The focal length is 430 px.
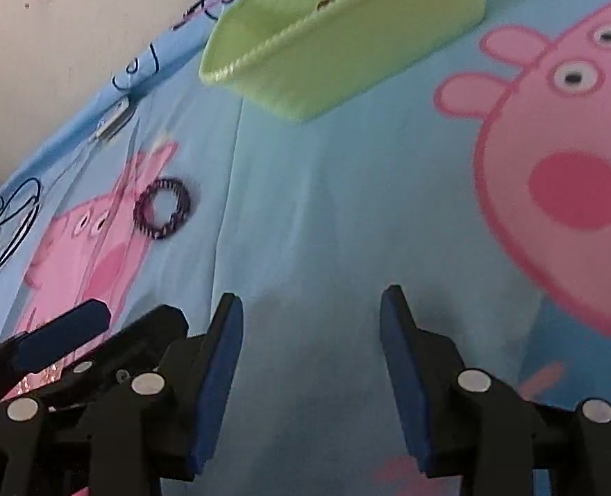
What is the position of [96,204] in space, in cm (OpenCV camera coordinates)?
(-18.7, -3.5, 35.1)

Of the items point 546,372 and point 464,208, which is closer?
point 546,372

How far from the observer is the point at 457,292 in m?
0.124

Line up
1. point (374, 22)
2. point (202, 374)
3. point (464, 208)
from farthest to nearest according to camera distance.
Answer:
point (374, 22), point (464, 208), point (202, 374)

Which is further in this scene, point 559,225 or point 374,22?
point 374,22

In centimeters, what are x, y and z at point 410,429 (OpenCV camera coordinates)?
(2.1, 3.8, 8.1)

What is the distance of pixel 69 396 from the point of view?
4.35 inches

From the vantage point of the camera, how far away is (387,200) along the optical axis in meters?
0.162

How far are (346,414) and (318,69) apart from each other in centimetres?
15.4

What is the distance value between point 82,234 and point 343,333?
281 millimetres

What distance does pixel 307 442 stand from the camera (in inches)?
4.85

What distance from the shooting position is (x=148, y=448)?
66 mm

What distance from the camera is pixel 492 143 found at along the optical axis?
0.479 feet

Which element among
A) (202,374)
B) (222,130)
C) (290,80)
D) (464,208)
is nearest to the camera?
(202,374)

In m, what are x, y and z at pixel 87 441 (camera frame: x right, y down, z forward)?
(-0.040, 0.037, 0.067)

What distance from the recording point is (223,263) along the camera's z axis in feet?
0.640

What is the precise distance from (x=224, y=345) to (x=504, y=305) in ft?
0.254

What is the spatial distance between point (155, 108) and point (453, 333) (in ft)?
1.338

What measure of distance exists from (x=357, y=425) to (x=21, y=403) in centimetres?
9.0

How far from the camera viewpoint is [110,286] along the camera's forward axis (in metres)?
0.247

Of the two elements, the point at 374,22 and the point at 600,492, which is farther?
the point at 374,22

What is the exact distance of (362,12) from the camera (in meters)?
0.168

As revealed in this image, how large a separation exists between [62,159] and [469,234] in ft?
2.020
